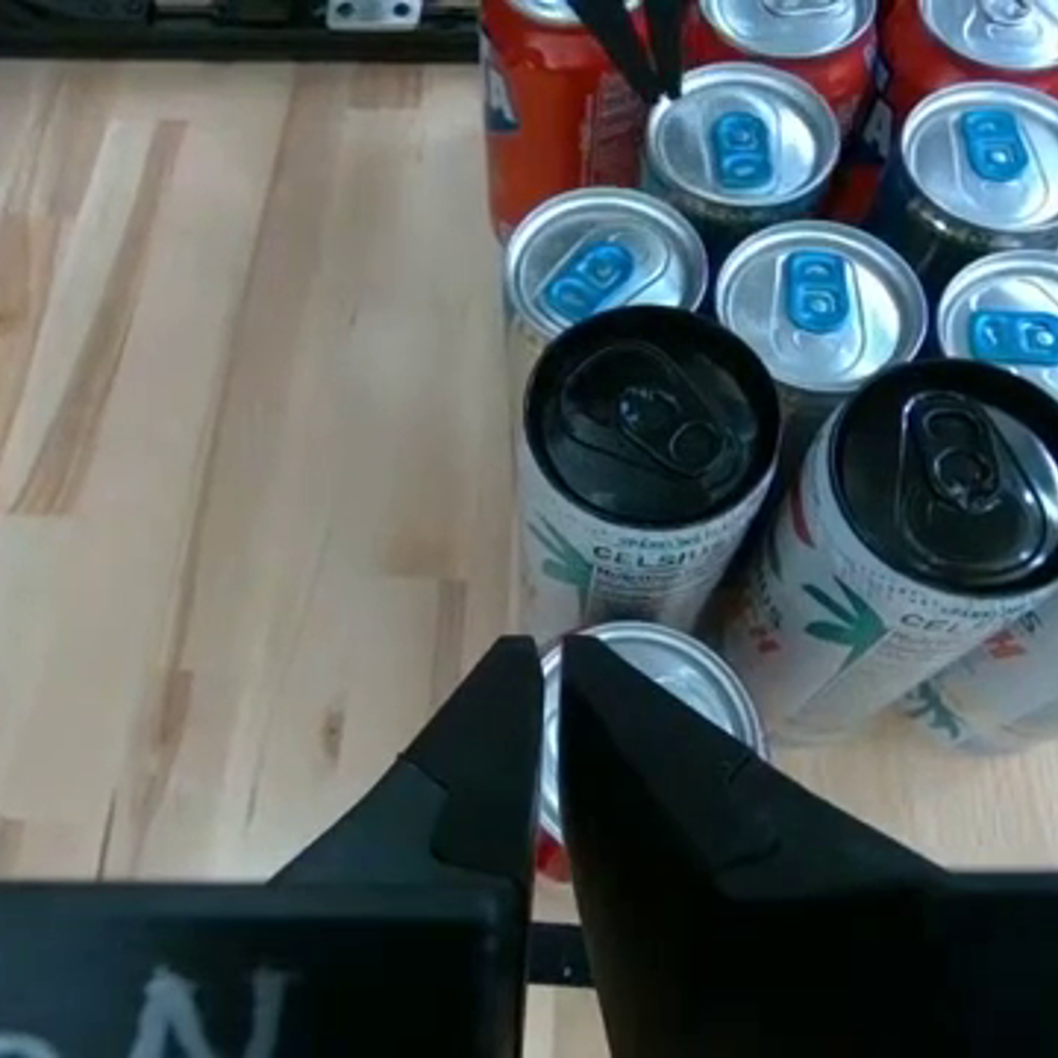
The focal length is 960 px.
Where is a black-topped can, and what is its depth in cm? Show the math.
Pixel: (648, 407)
Edge pixels: (649, 307), (649, 618)
Span in the image = 618 − 307 = 311 px
Actual span ≈ 7.3 cm
Depth = focal length × actual span ÷ span in the image = 960 × 7.3 ÷ 311 = 22.5 cm
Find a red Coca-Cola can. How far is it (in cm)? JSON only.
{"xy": [1015, 57], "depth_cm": 28.3}
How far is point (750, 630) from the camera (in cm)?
25.6
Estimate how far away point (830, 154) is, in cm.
25.7
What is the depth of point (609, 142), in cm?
32.8
